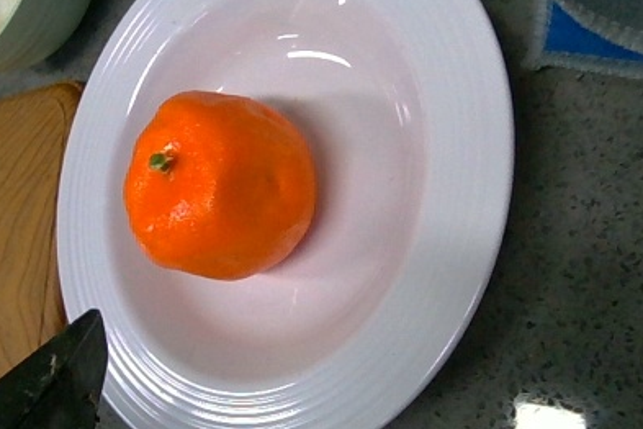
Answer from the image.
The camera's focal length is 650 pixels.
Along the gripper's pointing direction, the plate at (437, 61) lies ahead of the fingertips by 12.7 cm.
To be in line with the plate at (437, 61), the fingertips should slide 3.4 cm right.
